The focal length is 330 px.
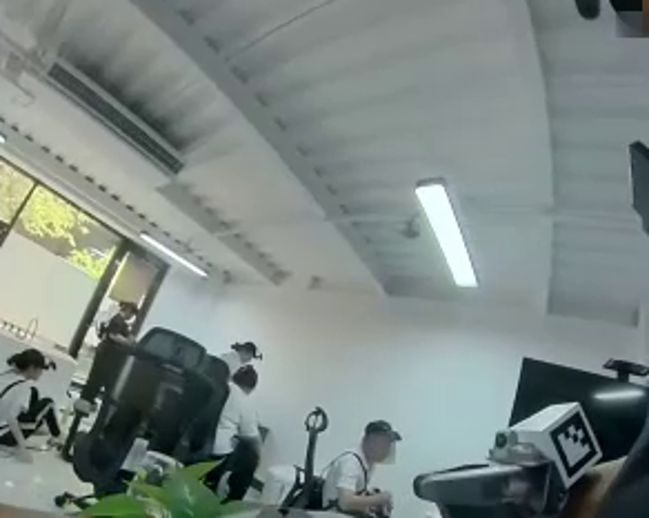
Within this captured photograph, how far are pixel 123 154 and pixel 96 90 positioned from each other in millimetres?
635

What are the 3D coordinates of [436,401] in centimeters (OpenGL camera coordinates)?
(112.5, -133.2, -300.9)

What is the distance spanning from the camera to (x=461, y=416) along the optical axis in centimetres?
281.9

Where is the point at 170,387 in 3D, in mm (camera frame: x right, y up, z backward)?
(-668, -541, -1272)

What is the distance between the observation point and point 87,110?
226.5 centimetres

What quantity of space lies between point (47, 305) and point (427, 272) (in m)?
5.03

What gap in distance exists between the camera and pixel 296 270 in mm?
4709

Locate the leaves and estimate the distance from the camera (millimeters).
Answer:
(154, 501), 237 millimeters

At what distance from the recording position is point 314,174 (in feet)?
9.32

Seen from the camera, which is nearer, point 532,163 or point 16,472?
point 16,472

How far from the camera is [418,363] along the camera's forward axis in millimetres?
3325

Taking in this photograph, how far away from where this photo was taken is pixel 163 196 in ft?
11.74

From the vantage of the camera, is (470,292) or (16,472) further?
(470,292)

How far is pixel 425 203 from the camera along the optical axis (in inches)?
83.55

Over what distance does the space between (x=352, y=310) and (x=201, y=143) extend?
2508mm

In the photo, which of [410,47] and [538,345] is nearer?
[410,47]

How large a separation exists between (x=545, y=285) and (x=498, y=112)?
155.6cm

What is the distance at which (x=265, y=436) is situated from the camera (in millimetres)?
3561
